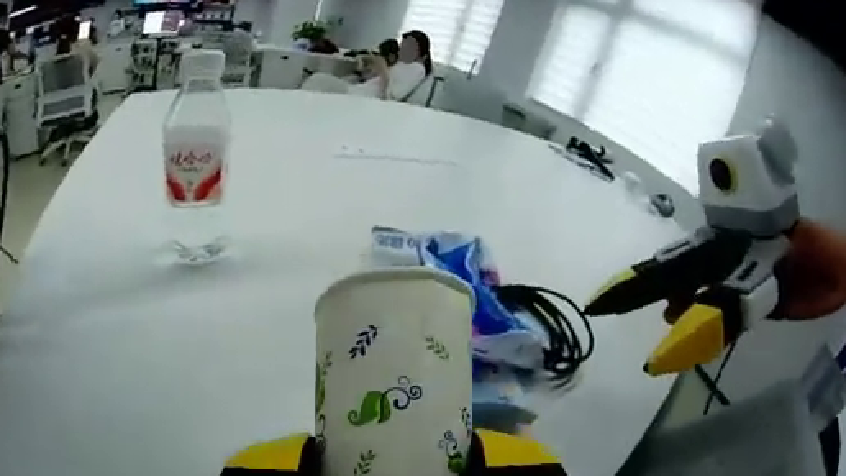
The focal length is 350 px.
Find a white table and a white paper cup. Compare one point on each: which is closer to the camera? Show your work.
White table: pixel (151, 368), depth: about 18.8 cm
White paper cup: pixel (394, 398), depth: about 9.8 cm
Depths: 9.8 < 18.8
Closer to the camera: white paper cup
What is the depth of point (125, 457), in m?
0.138
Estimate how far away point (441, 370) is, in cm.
10.5
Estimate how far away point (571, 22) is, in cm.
205.8
